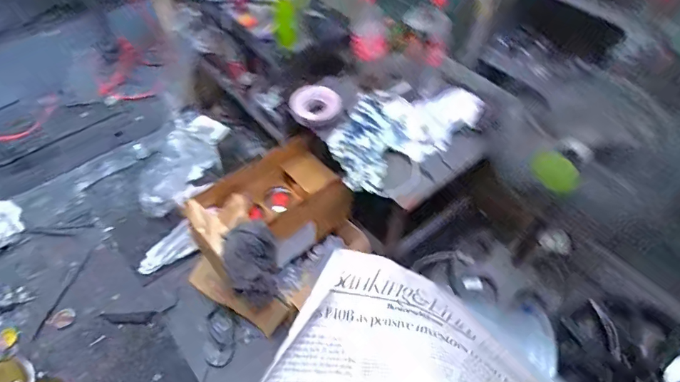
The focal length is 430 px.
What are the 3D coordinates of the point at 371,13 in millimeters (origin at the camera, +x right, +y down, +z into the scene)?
(94, -539, 1304)

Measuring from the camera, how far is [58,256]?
1.613 metres

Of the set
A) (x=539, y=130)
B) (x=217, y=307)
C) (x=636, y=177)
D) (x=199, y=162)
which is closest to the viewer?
(x=539, y=130)

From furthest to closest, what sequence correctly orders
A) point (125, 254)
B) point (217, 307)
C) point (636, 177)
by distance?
point (125, 254) → point (217, 307) → point (636, 177)

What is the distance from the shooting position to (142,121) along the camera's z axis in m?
2.001

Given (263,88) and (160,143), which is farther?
(160,143)

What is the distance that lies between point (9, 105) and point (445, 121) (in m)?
1.968

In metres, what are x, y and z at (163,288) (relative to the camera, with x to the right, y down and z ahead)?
(-0.602, 0.332, 1.468)

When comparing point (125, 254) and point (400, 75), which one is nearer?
point (400, 75)

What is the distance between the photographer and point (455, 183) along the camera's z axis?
143.1 cm

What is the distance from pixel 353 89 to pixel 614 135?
2.515 ft

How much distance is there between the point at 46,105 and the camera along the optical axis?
6.303ft

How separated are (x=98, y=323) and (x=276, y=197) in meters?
0.713

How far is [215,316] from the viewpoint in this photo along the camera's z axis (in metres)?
1.396

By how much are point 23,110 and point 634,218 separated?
244.5 centimetres

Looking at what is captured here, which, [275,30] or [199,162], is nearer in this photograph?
[275,30]

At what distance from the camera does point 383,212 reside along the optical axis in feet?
4.700

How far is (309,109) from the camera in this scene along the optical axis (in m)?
1.234

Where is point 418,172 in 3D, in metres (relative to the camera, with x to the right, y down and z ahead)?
(0.202, -0.047, 1.101)

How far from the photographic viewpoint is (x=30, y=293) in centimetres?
142.8

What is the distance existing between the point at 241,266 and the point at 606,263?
110.0cm

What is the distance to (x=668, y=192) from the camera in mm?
1211

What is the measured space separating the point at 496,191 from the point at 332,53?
0.702 metres
